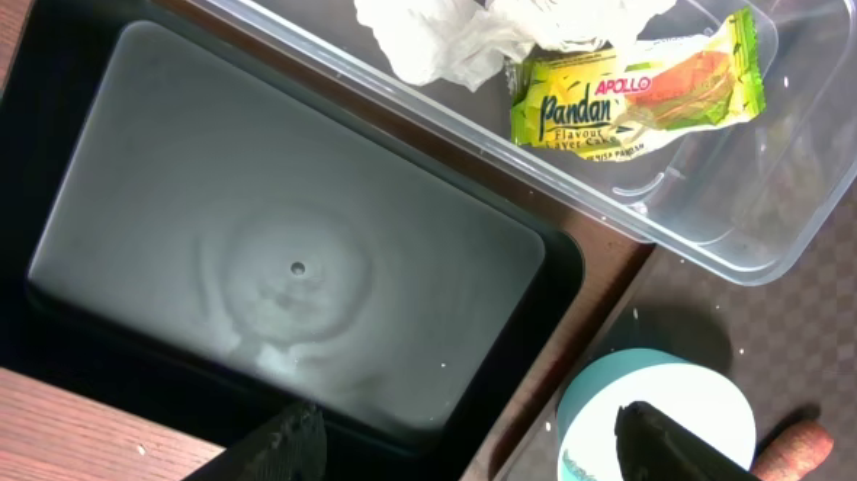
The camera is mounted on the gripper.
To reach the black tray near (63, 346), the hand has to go left.
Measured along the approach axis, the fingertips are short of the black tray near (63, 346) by 13.4 cm.
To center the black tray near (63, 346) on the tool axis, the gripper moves 21.8 cm to the left and 8.1 cm down.
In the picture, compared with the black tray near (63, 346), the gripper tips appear lower.
